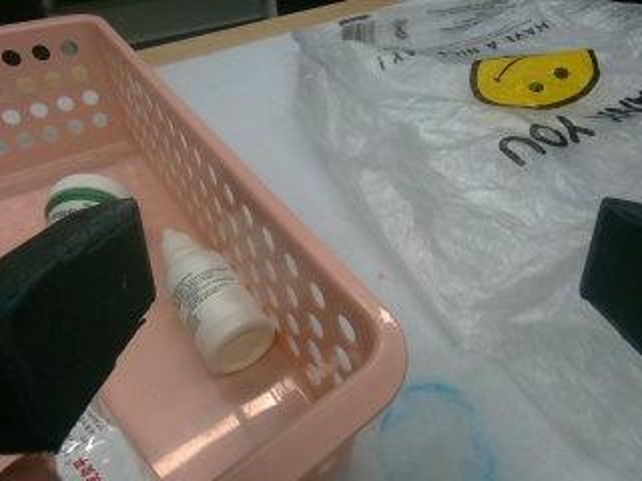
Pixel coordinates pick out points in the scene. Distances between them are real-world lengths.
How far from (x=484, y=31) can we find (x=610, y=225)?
1.447ft

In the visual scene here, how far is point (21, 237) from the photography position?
0.822 feet

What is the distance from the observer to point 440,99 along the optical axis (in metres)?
0.348

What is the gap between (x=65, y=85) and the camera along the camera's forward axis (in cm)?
27.5

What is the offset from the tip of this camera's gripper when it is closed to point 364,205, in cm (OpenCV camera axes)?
(1.6, -1.7, 16.1)

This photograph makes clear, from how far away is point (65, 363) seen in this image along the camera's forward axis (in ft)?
0.210

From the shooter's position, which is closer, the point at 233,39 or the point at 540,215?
the point at 540,215

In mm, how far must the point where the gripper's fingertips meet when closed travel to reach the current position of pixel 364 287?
21

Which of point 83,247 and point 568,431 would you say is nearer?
point 83,247

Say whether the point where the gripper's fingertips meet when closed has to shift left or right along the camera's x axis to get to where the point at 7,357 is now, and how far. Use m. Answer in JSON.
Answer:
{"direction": "left", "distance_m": 0.049}

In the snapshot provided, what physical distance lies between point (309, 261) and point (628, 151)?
291 millimetres

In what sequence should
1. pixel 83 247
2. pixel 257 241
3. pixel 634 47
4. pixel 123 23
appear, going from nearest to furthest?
pixel 83 247, pixel 257 241, pixel 634 47, pixel 123 23

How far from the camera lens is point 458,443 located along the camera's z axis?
0.168 meters

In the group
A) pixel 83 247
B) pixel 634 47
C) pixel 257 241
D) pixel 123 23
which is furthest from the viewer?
pixel 123 23

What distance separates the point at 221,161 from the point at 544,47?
402mm

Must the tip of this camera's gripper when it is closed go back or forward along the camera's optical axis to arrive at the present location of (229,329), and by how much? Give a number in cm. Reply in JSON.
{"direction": "forward", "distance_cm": 6.3}

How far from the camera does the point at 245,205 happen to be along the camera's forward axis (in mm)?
158

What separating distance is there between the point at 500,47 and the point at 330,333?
398 millimetres

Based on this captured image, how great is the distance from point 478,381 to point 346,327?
0.094 meters

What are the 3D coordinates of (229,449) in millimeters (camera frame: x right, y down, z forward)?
(-35, 80, 168)

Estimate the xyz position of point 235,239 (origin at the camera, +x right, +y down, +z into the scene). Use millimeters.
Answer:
(-35, 0, 185)

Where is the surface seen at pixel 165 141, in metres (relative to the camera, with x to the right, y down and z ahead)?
(-0.078, -0.050, 0.224)

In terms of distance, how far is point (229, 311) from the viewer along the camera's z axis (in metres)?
0.175

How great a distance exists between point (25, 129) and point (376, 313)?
0.886ft

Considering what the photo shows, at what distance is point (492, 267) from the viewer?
23.0cm

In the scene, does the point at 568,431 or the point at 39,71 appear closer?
the point at 568,431

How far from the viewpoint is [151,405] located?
0.592ft
